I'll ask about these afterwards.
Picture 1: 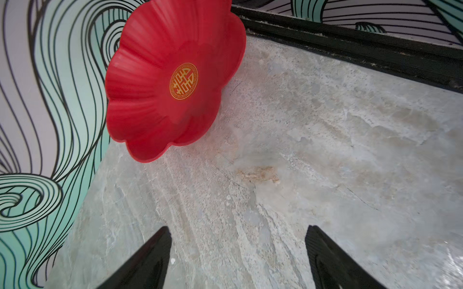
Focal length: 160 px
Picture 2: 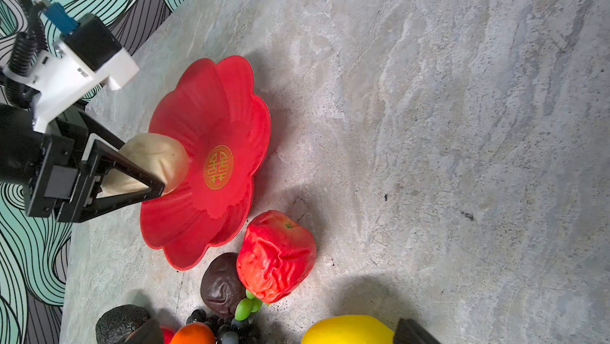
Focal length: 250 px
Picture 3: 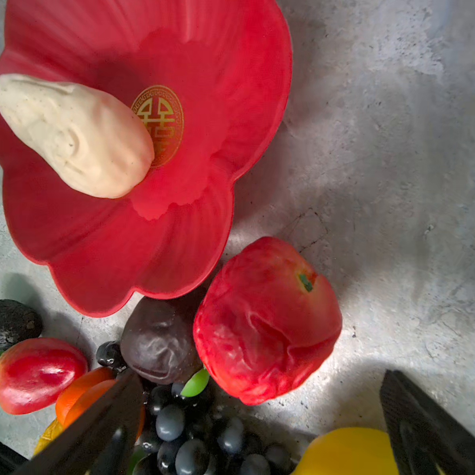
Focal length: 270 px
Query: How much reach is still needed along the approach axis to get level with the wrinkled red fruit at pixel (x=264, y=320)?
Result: 2.0 centimetres
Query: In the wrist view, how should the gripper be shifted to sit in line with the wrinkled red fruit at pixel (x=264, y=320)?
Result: 0.3 centimetres right and 0.9 centimetres up
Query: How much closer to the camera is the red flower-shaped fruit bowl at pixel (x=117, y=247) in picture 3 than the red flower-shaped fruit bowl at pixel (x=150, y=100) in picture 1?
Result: 9.2 centimetres
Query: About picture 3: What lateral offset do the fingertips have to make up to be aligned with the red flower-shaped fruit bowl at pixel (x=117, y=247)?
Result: 10.6 centimetres left
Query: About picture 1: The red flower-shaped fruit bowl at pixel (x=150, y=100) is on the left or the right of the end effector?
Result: left
